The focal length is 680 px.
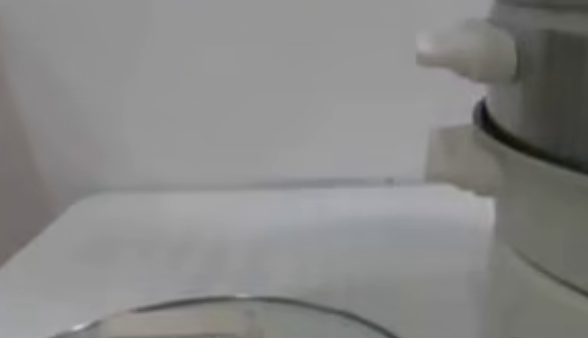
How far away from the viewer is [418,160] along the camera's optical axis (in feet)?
2.311

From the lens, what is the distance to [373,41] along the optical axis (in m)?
0.674

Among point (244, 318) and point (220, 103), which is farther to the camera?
point (220, 103)

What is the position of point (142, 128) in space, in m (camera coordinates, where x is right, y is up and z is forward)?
(-0.159, 0.043, 0.726)

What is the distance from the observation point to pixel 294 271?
53.0cm

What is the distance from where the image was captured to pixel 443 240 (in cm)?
56.5

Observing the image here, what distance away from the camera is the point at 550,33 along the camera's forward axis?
273mm

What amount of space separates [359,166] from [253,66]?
0.152 metres

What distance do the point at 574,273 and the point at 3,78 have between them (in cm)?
62.8

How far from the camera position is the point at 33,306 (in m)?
0.510

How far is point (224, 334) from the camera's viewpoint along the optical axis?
320mm

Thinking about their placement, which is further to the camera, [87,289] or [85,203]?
[85,203]

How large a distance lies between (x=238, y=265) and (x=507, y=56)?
12.32 inches

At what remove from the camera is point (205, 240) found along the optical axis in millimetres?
601

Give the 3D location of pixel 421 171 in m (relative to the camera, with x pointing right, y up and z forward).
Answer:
(0.135, -0.003, 0.707)

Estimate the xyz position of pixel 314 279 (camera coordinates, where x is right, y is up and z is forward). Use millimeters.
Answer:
(16, -85, 516)

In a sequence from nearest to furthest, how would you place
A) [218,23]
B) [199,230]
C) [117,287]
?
[117,287] → [199,230] → [218,23]

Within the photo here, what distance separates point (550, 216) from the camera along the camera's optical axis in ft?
0.956

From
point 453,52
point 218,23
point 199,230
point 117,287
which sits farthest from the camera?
point 218,23

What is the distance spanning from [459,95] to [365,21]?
0.121 metres

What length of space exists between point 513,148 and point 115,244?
0.409 metres

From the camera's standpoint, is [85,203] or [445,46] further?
[85,203]

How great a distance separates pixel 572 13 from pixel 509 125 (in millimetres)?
72
